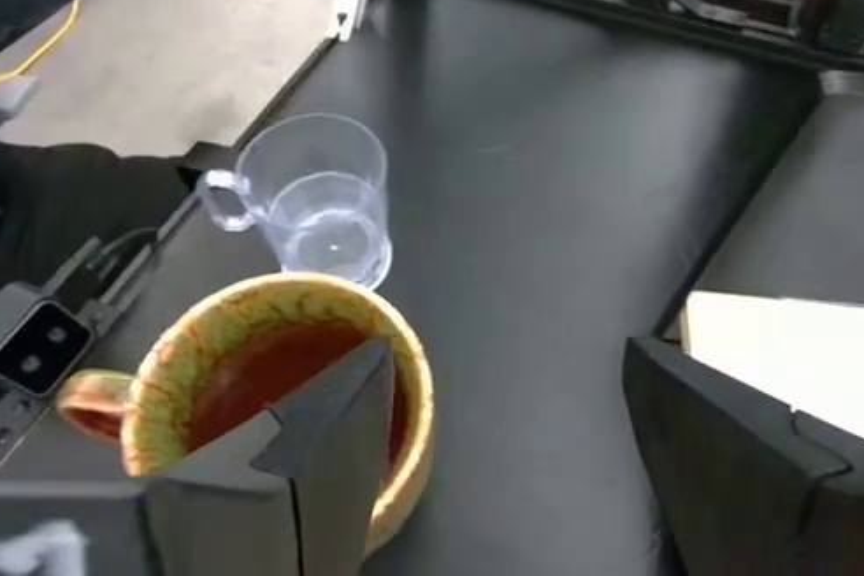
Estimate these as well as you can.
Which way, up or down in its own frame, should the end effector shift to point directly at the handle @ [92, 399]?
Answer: To aim directly at the handle @ [92, 399], the end effector must shift, in its own frame, down.
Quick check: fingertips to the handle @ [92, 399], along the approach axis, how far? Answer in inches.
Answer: Looks like 3.0 inches.
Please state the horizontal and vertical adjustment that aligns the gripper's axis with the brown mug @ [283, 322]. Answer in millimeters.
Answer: It's 79 millimeters to the left and 46 millimeters down.
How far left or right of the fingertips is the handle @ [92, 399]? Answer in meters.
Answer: 0.140 meters to the left.
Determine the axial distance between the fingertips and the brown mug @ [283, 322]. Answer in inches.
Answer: 4.3 inches in the pointing direction.
